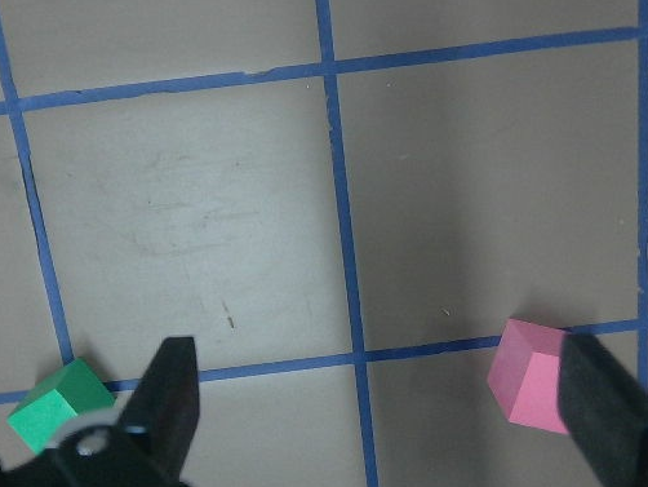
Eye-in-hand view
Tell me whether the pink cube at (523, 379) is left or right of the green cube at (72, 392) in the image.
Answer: right
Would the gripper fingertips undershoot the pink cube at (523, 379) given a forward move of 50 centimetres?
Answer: nope
